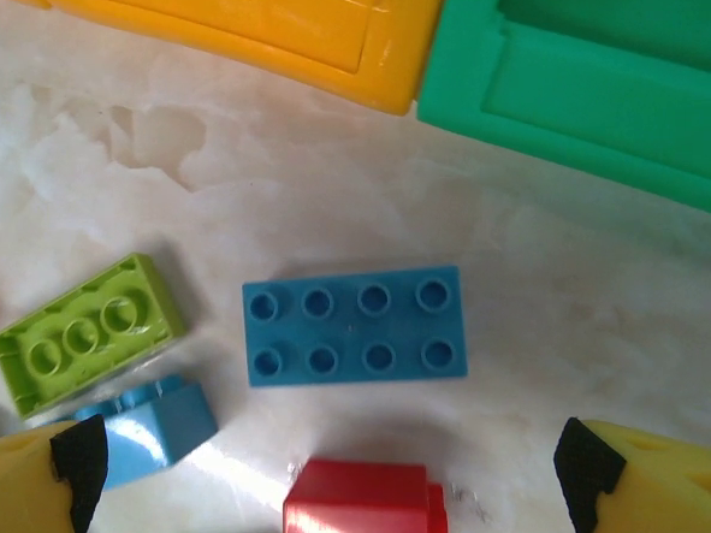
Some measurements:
- A tray lid slides in from the camera's right side. Which is hidden last: the flat blue eight-stud lego at 353,324 or the light blue lego at 147,430?
- the light blue lego
- Moving a pointer leftward across the image, is the red lego at 362,507 reached after the light blue lego at 147,430?
- no
- Suppose the red lego at 362,507 and the lime green lego at 89,329 swapped positions. From the camera's view, which side of the lime green lego at 89,329 would the red lego at 362,507 sit on, right or left?
- left
- From the camera's view, if the gripper moved a little leftward, would the space between it and the lime green lego at 89,329 get smaller or larger?
- smaller
